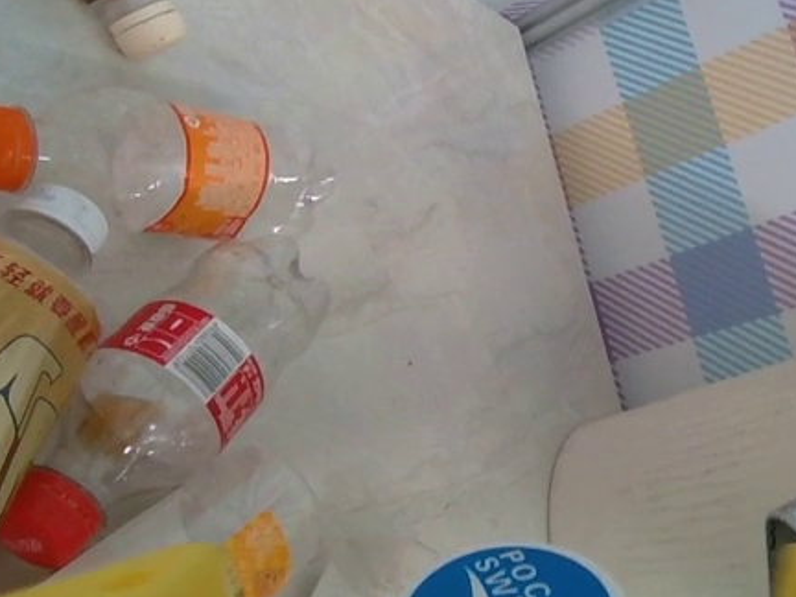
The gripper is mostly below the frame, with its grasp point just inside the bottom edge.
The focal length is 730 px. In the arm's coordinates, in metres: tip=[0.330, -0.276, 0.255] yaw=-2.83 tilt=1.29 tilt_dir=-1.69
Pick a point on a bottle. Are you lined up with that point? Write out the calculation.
Bottle: at (185, 371)
Spot straight below the gripper: left of the picture
Gap right in the picture ≈ 0.042 m
Gap up in the picture ≈ 0.107 m
Picture right, in the arm's axes = (cos(yaw), sin(yaw)) = (cos(-2.83), sin(-2.83)) = (-0.952, -0.307)
Picture up, in the arm's axes = (-sin(yaw), cos(yaw)) = (0.307, -0.952)
Move = gap right × picture right + gap up × picture up = 0.042 × (-0.952, -0.307) + 0.107 × (0.307, -0.952) = (-0.007, -0.115) m
Goal = tip + move = (0.330, -0.276) + (-0.007, -0.115) = (0.323, -0.391) m
Length of the move = √((-0.007)² + (-0.115)²) = 0.115 m
Lined up (within 0.02 m)? 0.115 ≥ 0.02, so no
